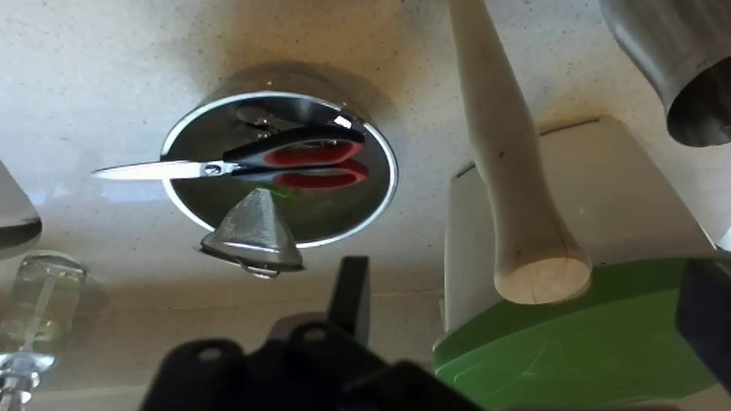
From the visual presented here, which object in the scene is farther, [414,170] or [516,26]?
[414,170]

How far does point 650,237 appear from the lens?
17.44 inches

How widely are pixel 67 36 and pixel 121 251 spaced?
0.957 ft

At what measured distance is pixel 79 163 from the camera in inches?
22.74

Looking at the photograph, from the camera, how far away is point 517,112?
0.32 meters

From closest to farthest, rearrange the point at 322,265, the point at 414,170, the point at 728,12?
the point at 728,12
the point at 414,170
the point at 322,265

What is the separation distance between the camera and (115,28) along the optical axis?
468 mm

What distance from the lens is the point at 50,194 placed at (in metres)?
0.61

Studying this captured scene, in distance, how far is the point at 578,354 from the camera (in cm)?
45.5

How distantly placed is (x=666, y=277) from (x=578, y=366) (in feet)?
0.35

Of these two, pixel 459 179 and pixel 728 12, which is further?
pixel 459 179

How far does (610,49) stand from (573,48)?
1.39 inches

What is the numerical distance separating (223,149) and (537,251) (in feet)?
1.11

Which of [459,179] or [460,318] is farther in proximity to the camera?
[459,179]

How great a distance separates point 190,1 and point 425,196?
0.31m

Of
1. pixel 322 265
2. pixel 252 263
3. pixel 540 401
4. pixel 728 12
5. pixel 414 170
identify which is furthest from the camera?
pixel 322 265

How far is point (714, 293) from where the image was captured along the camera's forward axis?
0.438 ft

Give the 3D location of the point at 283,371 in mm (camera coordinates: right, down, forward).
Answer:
(-16, 32, 112)

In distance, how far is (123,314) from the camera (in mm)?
789

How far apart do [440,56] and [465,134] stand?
0.10m

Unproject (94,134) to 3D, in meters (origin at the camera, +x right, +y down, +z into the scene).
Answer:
(-0.245, -0.064, 0.550)

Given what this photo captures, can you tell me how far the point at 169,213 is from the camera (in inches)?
25.31

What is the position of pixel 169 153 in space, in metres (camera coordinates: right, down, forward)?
(-0.153, -0.041, 0.470)
